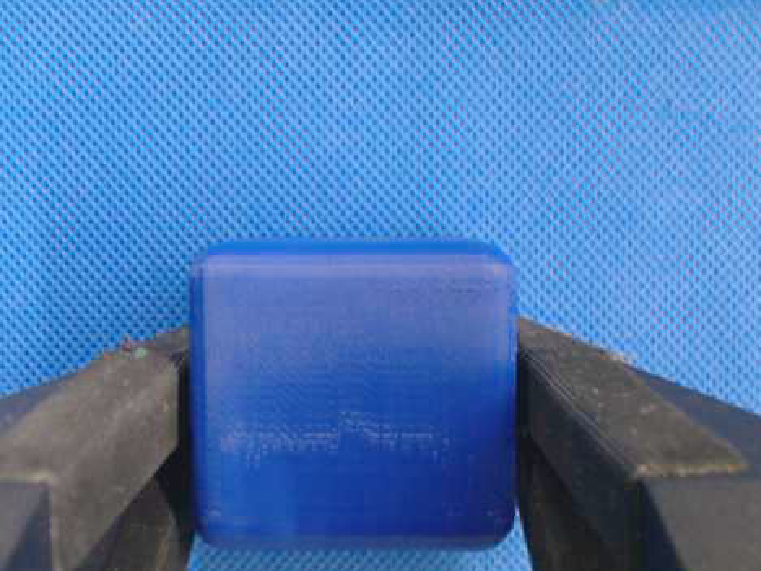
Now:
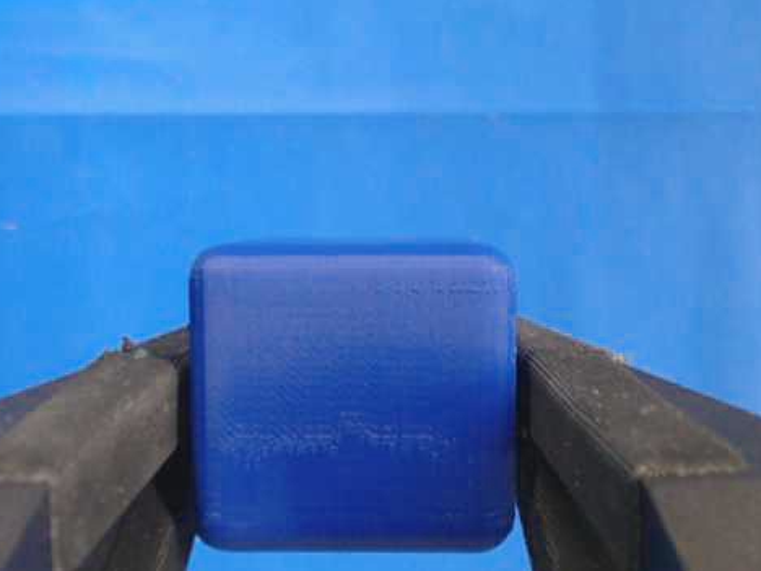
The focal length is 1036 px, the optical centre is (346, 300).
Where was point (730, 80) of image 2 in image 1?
out of view
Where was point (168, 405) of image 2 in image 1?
on the gripper
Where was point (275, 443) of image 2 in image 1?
moved
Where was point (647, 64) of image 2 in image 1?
out of view
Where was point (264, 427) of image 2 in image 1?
moved
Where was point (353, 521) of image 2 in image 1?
moved
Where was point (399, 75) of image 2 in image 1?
out of view
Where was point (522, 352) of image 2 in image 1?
on the gripper
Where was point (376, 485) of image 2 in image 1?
moved
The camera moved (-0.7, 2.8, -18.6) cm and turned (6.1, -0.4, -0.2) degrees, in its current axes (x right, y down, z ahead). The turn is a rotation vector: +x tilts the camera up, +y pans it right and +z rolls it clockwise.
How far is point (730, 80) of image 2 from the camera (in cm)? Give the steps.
Same point in image 1: out of view, so can't triangulate
Depth by eye ~ 35.4 cm
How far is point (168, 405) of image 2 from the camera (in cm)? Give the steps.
Same point in image 1: it moves with the camera, so can't triangulate
Depth by eye ~ 12.6 cm
